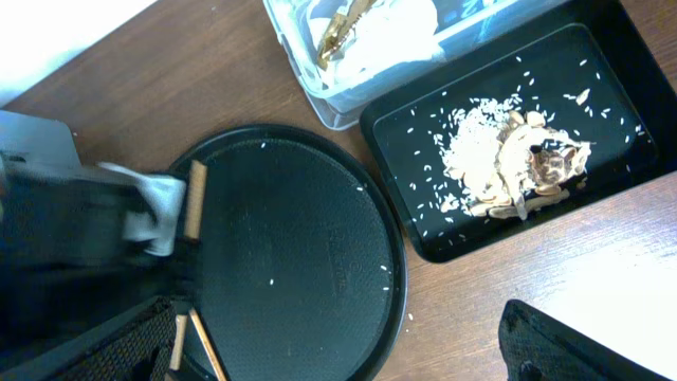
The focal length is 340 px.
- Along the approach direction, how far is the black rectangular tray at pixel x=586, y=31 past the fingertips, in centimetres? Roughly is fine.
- 33 centimetres
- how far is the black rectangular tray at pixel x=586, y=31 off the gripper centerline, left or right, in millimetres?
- 265 millimetres to the right
